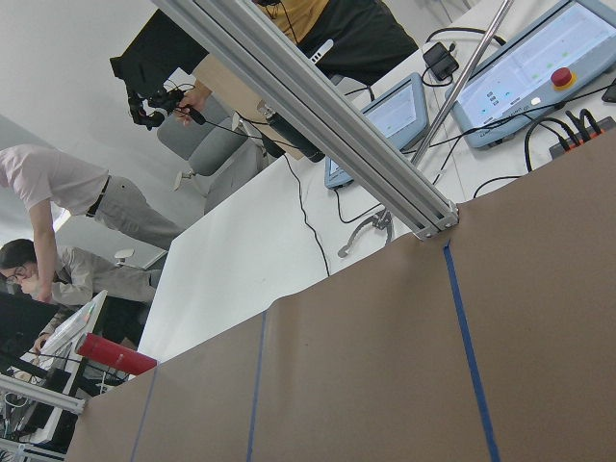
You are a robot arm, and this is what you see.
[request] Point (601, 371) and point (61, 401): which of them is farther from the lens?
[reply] point (61, 401)
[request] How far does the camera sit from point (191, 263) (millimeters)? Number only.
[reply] 1546
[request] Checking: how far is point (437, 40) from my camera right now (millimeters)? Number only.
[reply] 1116
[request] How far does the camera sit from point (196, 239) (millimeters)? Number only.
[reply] 1627
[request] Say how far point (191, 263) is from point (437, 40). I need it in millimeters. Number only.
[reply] 1034
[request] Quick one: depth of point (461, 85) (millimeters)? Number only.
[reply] 891
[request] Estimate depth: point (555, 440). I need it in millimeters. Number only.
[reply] 422
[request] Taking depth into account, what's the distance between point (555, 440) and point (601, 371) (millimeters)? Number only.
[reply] 79
